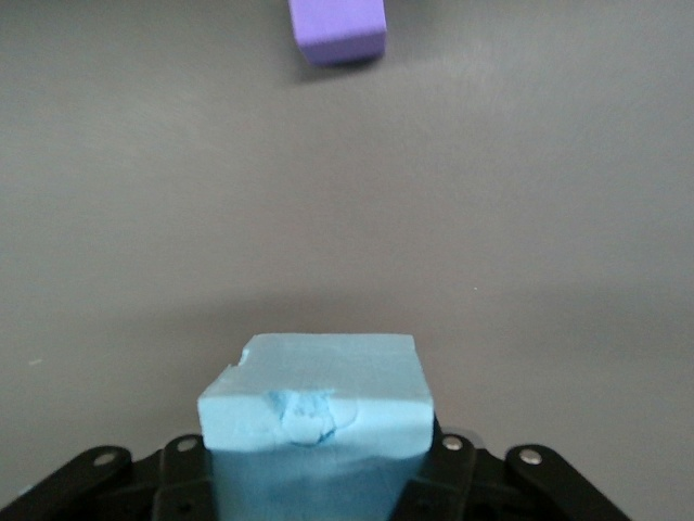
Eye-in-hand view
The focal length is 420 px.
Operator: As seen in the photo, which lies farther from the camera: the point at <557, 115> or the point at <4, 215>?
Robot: The point at <4, 215> is deeper.
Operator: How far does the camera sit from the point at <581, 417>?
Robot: Close to 37.8cm.
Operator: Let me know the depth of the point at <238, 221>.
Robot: That's 36.5cm.
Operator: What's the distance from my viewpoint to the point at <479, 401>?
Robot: The depth is 38.2cm.
